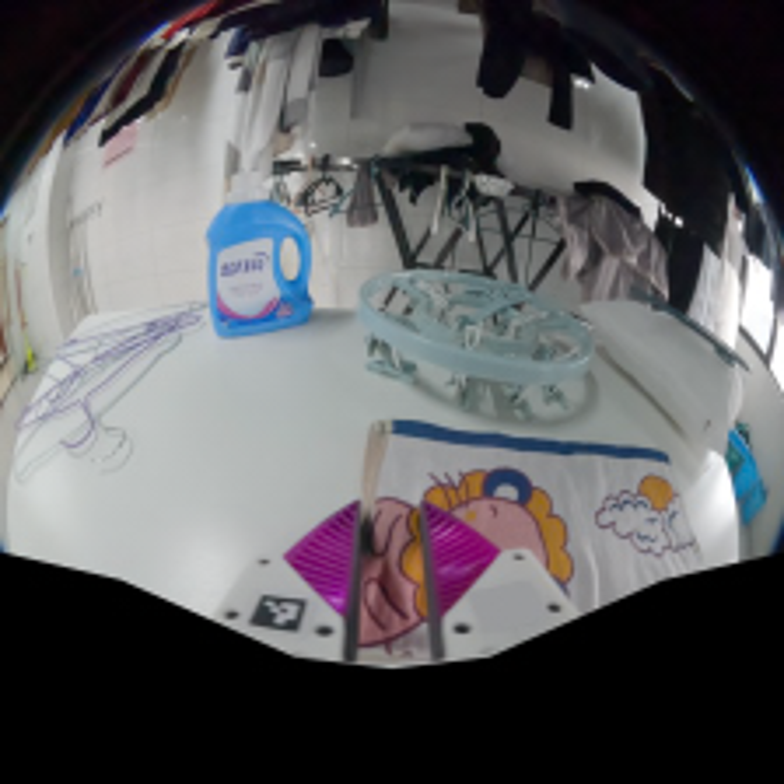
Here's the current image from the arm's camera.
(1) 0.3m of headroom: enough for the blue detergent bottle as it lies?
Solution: yes
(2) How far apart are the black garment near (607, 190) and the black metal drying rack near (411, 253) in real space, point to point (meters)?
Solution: around 0.918m
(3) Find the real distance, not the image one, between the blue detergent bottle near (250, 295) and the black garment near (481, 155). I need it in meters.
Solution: around 1.023m
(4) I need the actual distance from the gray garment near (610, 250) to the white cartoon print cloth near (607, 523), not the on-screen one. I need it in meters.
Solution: around 0.977m
